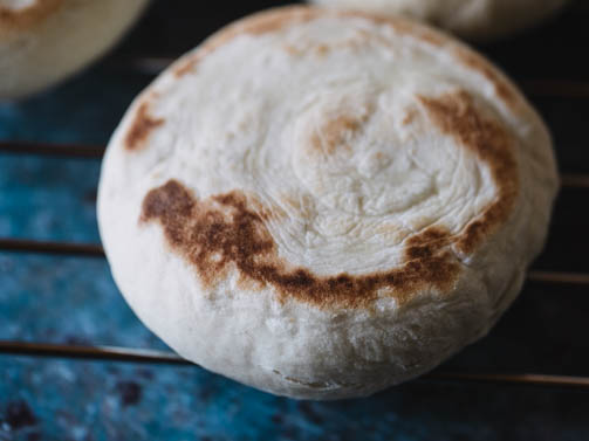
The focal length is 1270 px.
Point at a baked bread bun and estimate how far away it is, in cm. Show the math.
Pixel: (326, 200)
Opposite edges: (101, 228), (554, 172)
Span in pixels = sqrt((554 - 101)**2 + (228 - 172)**2) = 456 px
Real span ~ 9.3 cm
Depth = focal length * real span / span in pixels = 1270 * 9.3 / 456 = 25.9 cm
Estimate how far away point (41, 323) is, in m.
0.278
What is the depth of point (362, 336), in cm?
24.3
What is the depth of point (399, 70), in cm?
28.0
